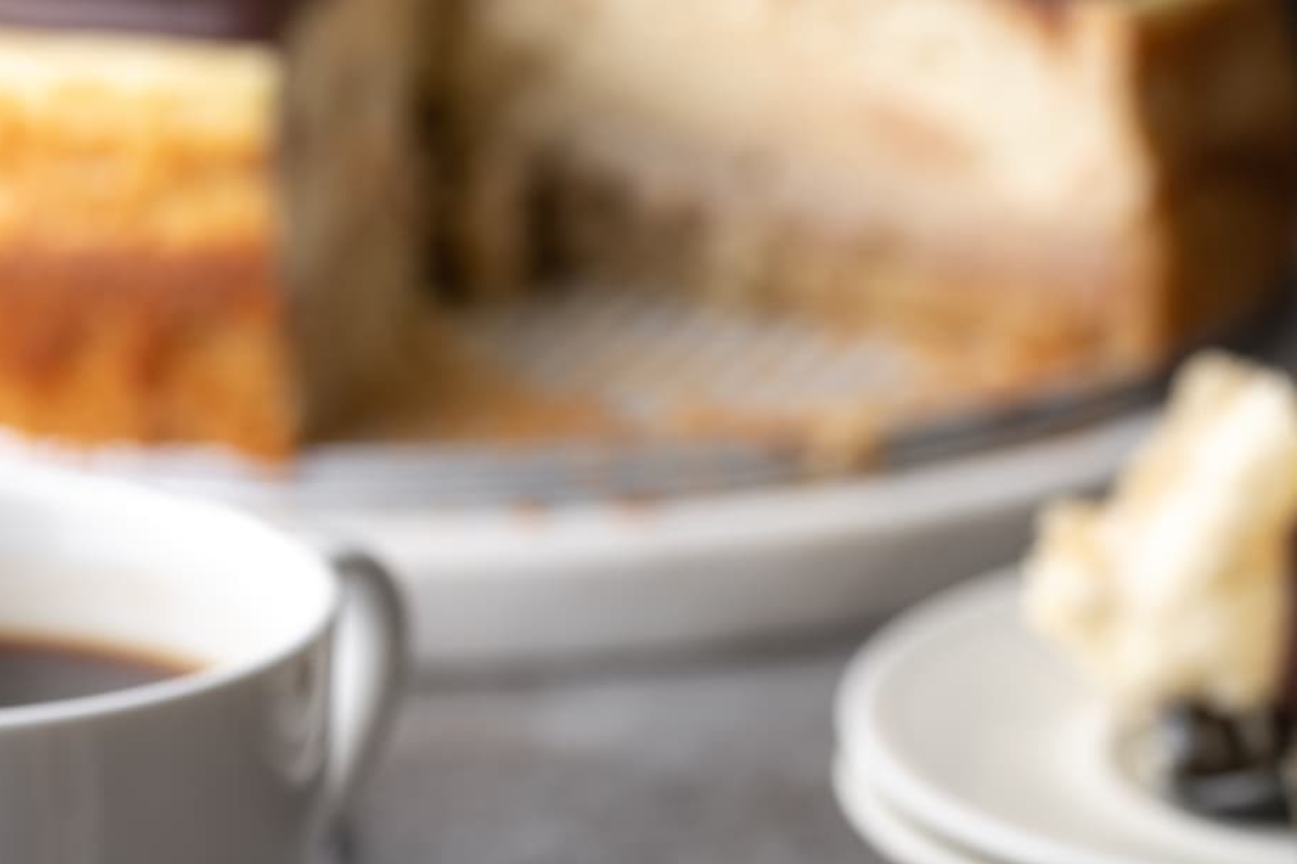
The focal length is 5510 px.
Operator: Find the distance between the cup handle seen at (362, 674) and the camera.
Robot: 818 mm
Operator: Please tell me the depth of the point at (509, 721) as seen from the camera.
Robot: 1036 mm
Operator: Find the distance between the point at (442, 553) and the camera.
Robot: 1065 mm
Operator: How far off is the point at (521, 588) from whoever took this picture?
Robot: 1067 mm
Operator: Between the point at (521, 588) and the cup handle seen at (362, 674), how far is it?
Robot: 252 mm
